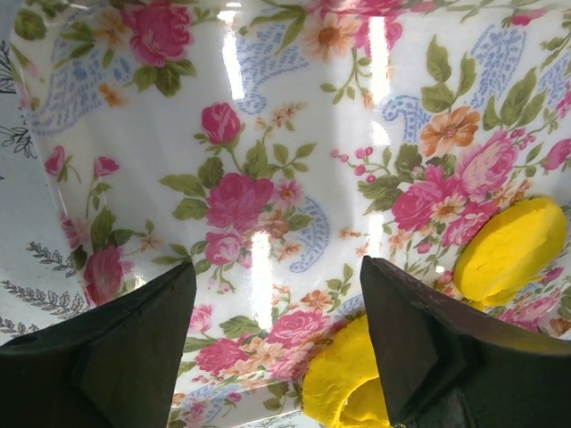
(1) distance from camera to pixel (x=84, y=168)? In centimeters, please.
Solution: 11.4
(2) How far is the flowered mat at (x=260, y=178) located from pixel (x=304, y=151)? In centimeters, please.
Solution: 1.8
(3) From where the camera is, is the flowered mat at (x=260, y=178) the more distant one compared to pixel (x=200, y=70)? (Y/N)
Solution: Y
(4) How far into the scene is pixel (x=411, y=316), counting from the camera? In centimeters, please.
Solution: 9.3
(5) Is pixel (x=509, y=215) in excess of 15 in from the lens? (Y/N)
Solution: N
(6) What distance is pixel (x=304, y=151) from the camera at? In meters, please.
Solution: 0.136
